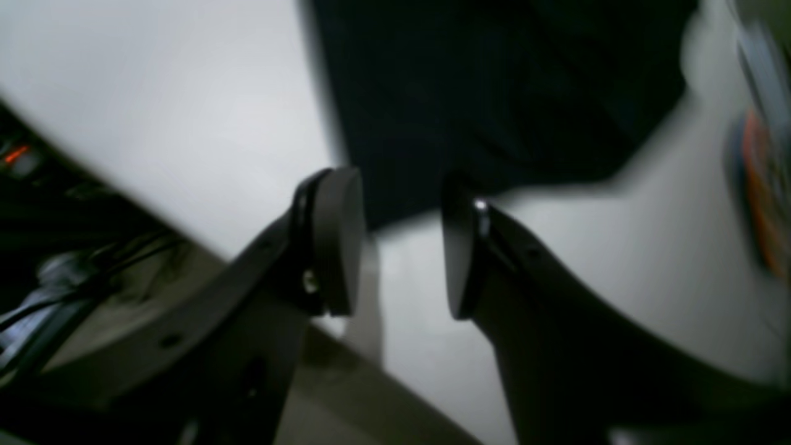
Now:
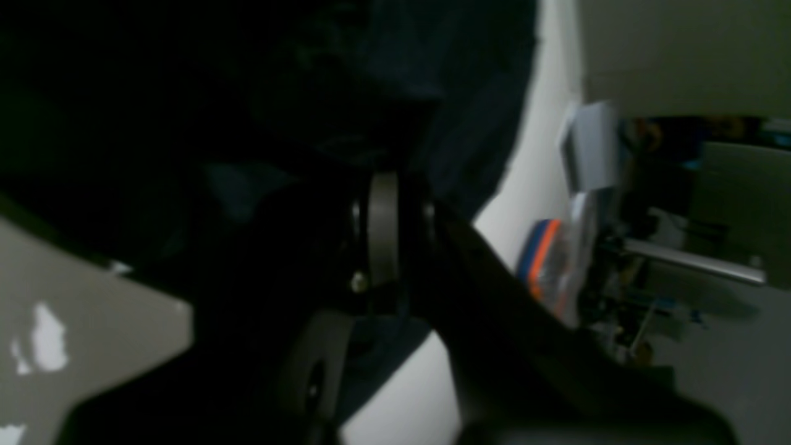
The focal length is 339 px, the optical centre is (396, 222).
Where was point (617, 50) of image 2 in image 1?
out of view
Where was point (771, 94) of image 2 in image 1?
out of view
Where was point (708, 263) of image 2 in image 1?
out of view
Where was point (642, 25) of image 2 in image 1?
out of view
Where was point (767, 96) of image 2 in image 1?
out of view
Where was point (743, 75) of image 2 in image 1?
out of view
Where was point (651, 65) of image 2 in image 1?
out of view
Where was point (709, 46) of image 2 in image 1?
out of view
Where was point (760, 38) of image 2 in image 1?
out of view
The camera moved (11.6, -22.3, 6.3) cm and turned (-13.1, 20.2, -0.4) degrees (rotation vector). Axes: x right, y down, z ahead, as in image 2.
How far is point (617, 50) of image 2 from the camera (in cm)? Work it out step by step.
Same point in image 1: out of view, so can't triangulate
Depth ≈ 46.4 cm
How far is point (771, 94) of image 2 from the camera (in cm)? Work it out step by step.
Same point in image 1: out of view, so can't triangulate
Depth ≈ 41.2 cm
